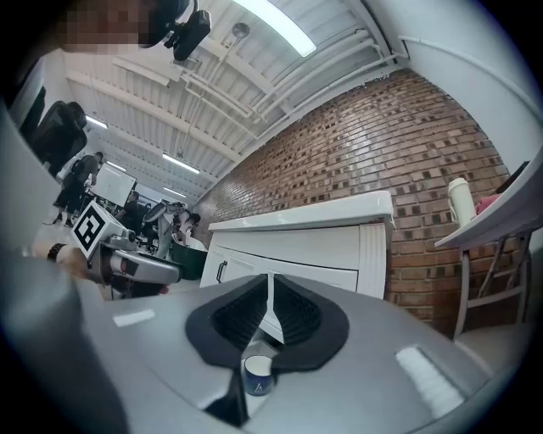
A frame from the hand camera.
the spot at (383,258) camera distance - 18.0 cm
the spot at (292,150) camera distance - 135.2 cm
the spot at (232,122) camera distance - 209.9 cm
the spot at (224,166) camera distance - 332.2 cm
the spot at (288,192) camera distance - 115.9 cm
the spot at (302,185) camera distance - 106.2 cm
